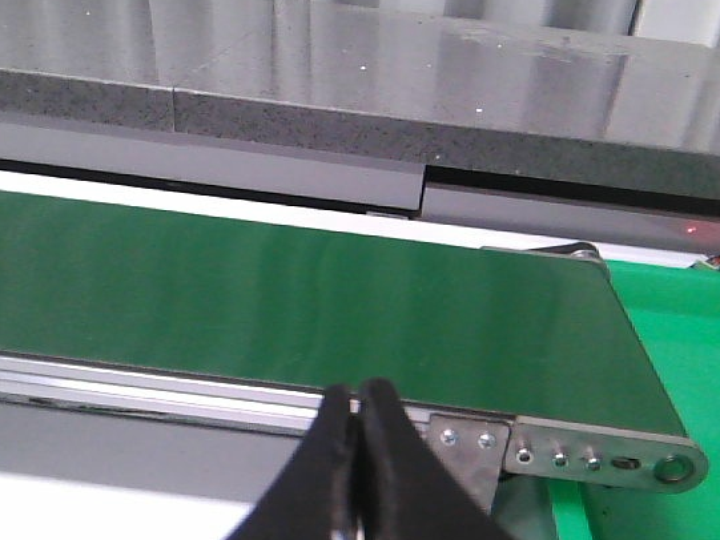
depth from camera for the green bin near x=716, y=391
Give it in centimeters.
42.1 centimetres.
depth from camera for the spot at pixel x=245, y=205
Give it in centimeters.
59.8 centimetres.
depth from camera for the spot at pixel x=571, y=479
Give it in centimeters.
28.4 centimetres.
depth from camera for the spot at pixel x=143, y=313
Give it in centimeters.
31.6 centimetres.
depth from camera for the spot at pixel x=710, y=40
Give it in centimeters.
107.3 centimetres.
depth from camera for the spot at pixel x=127, y=108
Give it in centimeters.
56.1 centimetres.
So how far is the spot at pixel x=143, y=313 from the spot at pixel x=651, y=176 in centimeters?
43.4 centimetres.
